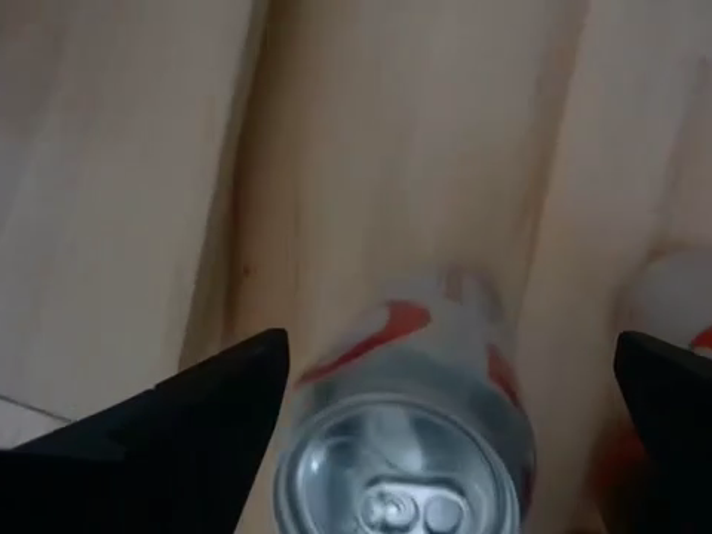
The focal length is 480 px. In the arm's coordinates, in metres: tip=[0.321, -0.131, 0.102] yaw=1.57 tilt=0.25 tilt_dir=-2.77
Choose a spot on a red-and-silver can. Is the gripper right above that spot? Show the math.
Red-and-silver can: pixel (407, 447)
Going straight down, the gripper lands at: (457, 347)
Gap right in the picture ~ -0.011 m
Gap up in the picture ~ -0.019 m
Picture right, in the arm's axes = (cos(yaw), sin(yaw)) = (cos(1.57), sin(1.57)) = (0.001, 1.000)
Picture up, in the arm's axes = (-sin(yaw), cos(yaw)) = (-1.000, 0.001)
Move = gap right * picture right + gap up * picture up = -0.011 * (0.001, 1.000) + (-0.019) * (-1.000, 0.001) = (0.019, -0.011) m
Goal = tip + move = (0.321, -0.131) + (0.019, -0.011) = (0.340, -0.142) m
Length of the move = sqrt(0.019**2 + (-0.011)**2) = 0.022 m
Lined up (within 0.02 m)? 0.022 >= 0.02, so no
